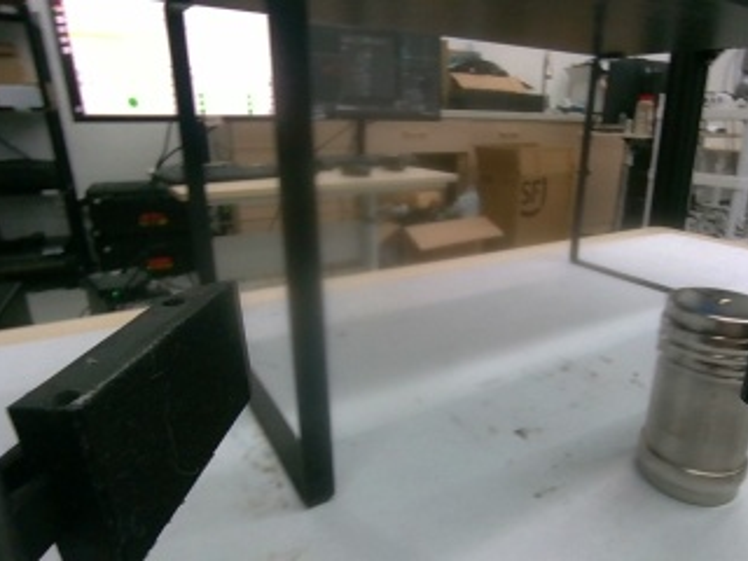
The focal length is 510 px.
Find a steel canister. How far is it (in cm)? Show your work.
Position in the image: (697, 431)
Edges: (685, 502), (721, 289)
Span in pixels = sqrt((721 - 685)**2 + (502 - 289)**2) = 216 px
Real span ~ 8.6 cm
Distance from the camera = focal length * real span / span in pixels = 510 * 8.6 / 216 = 20.3 cm
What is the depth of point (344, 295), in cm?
42.6
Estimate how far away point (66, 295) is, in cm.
206.0
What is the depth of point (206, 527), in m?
0.185
